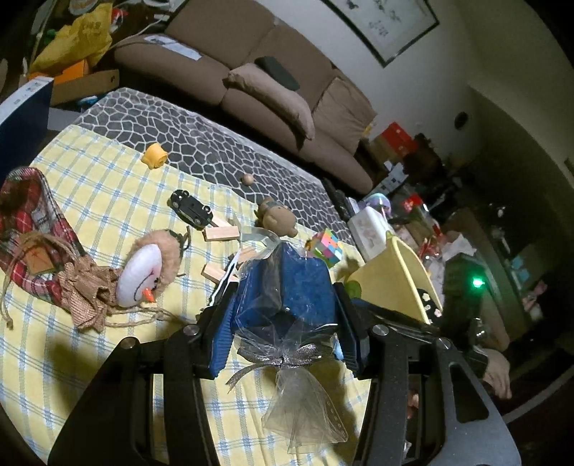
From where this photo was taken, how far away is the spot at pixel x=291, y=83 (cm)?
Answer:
~99.8 cm
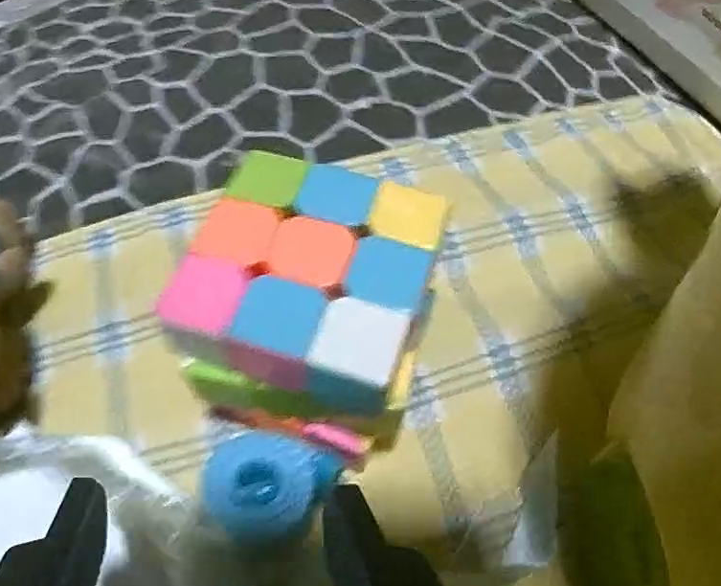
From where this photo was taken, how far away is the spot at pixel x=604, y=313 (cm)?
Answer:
~19.1 cm
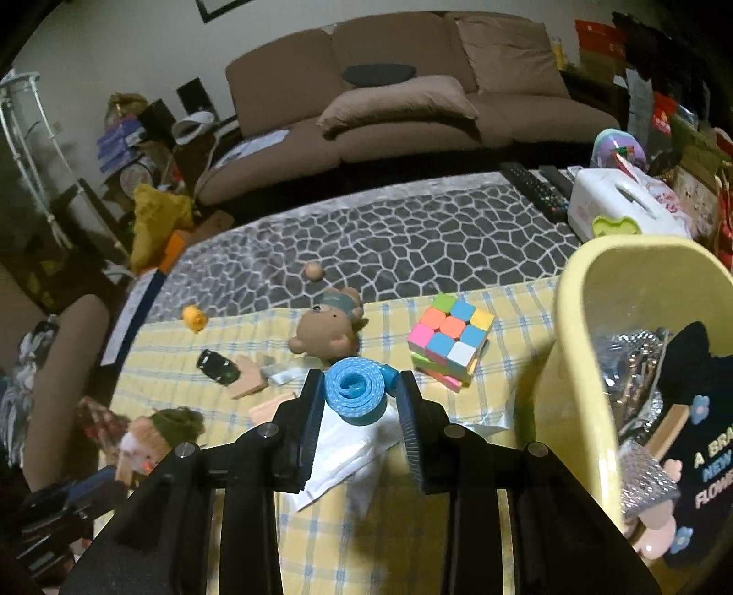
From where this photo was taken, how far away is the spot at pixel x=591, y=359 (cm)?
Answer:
~8.2 cm
